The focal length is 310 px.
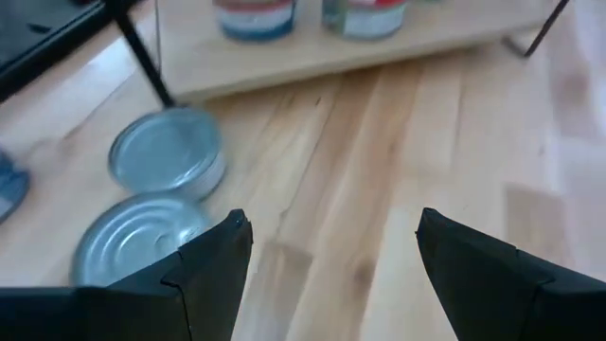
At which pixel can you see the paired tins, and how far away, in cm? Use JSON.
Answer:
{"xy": [166, 152], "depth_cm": 23.8}

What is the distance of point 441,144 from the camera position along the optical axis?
0.28 metres

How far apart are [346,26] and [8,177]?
31.4cm

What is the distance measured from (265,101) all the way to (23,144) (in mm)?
232

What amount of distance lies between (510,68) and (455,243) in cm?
35.7

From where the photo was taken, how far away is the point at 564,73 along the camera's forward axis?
0.34 metres

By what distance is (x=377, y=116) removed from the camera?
0.997ft

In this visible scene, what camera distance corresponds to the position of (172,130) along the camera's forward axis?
25.2cm

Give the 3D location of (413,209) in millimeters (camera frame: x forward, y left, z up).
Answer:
(243, -85, -29)

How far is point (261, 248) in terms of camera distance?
22.5 cm

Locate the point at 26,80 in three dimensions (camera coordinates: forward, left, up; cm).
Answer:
(33.7, 31.1, 10.3)

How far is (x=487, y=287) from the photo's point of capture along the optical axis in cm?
7.1

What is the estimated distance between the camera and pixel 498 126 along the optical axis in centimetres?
29.6

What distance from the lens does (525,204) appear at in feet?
0.81

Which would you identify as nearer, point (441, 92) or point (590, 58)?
point (441, 92)

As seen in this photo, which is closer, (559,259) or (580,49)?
(559,259)

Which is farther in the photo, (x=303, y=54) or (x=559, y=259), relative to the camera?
(x=303, y=54)

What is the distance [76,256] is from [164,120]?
0.398 ft
